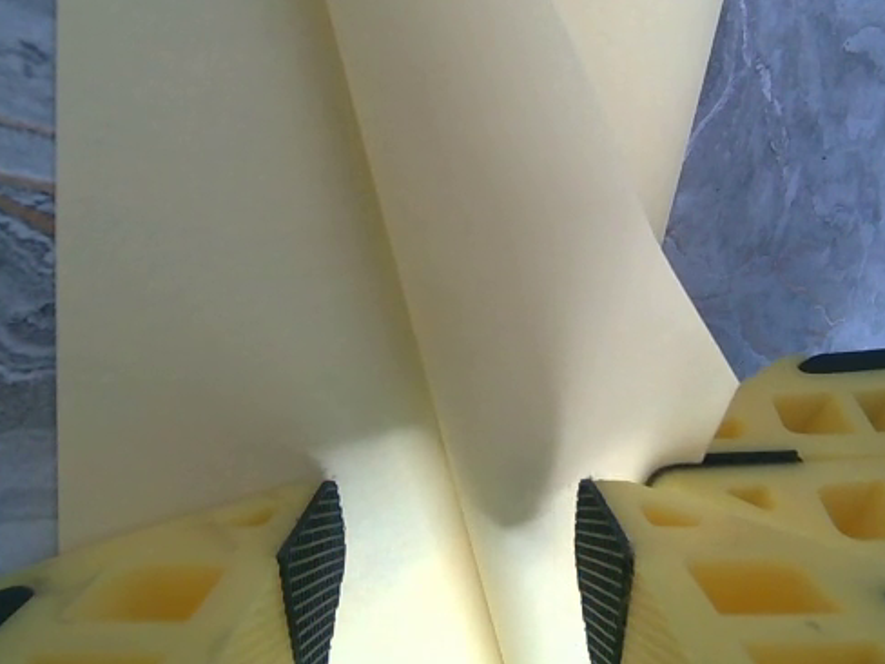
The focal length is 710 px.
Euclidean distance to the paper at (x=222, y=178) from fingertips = 2.1 inches
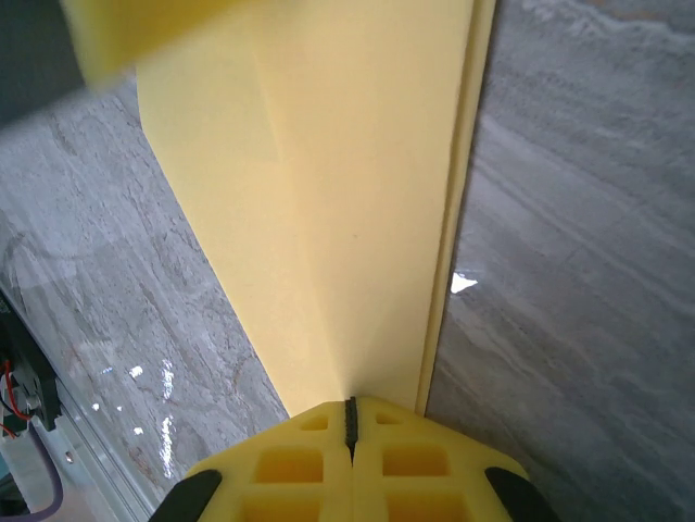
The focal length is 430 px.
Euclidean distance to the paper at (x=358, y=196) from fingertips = 2.0 inches
